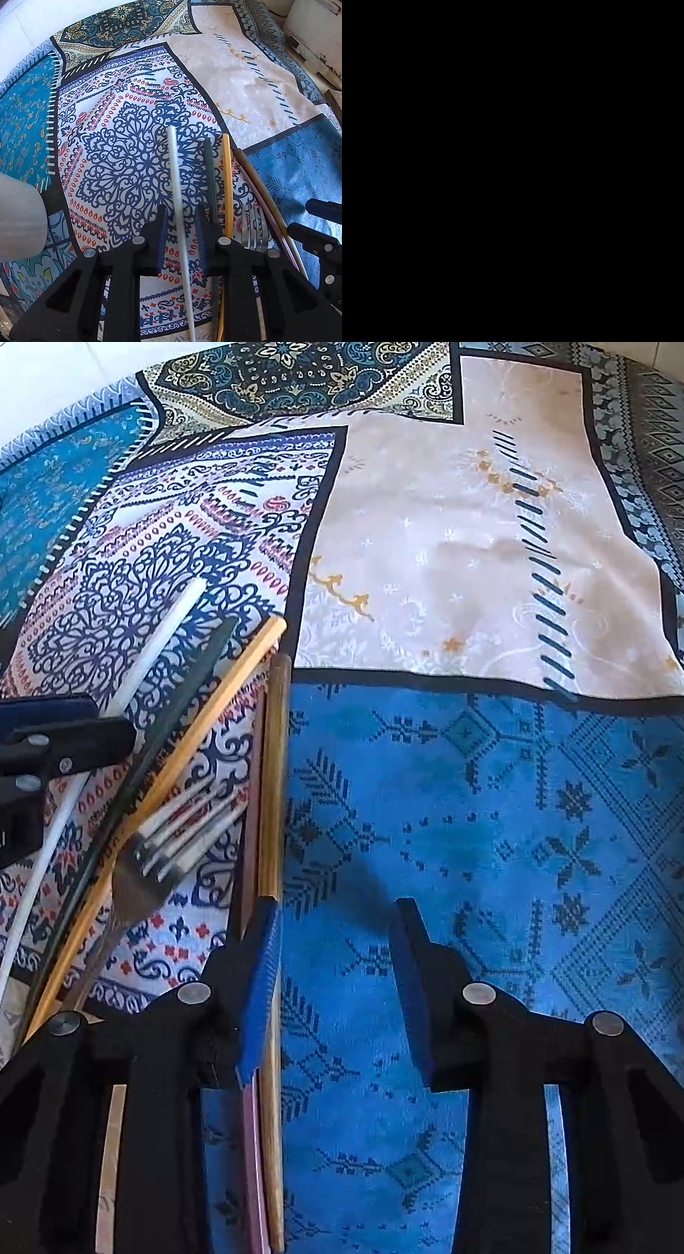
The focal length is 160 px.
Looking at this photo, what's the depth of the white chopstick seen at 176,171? 13.4 centimetres
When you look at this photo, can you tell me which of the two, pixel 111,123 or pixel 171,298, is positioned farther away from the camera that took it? Pixel 111,123
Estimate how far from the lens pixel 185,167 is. 13.7 centimetres
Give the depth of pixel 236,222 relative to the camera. 12.4 centimetres
